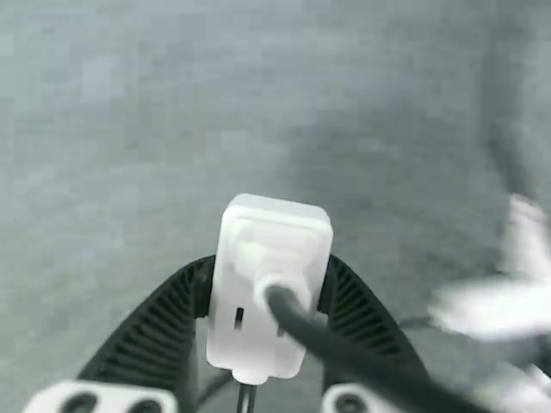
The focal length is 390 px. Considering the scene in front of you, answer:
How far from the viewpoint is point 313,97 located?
7.26 inches

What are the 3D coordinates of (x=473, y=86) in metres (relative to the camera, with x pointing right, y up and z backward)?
(0.096, 0.056, -0.187)

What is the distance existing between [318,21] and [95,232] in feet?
0.474

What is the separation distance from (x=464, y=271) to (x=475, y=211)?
3.0cm

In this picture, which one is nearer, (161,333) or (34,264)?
(161,333)

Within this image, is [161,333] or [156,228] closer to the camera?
[161,333]

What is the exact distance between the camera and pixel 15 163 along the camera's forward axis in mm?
184

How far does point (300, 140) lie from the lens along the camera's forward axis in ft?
0.609

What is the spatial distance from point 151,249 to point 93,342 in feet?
0.180

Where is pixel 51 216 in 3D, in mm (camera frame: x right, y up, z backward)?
(-104, -6, -185)

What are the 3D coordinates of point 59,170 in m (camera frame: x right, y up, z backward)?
(-0.099, 0.015, -0.184)

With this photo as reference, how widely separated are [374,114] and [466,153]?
0.049 metres

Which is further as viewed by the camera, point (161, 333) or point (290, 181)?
point (290, 181)

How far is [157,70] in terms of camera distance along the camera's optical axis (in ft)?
0.593

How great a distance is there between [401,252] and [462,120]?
0.228 ft

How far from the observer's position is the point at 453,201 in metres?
0.192

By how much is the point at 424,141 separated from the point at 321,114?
51 mm

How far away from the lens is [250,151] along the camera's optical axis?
0.185 meters

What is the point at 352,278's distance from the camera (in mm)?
113

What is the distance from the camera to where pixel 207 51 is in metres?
0.181

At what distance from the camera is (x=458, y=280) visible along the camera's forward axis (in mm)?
196
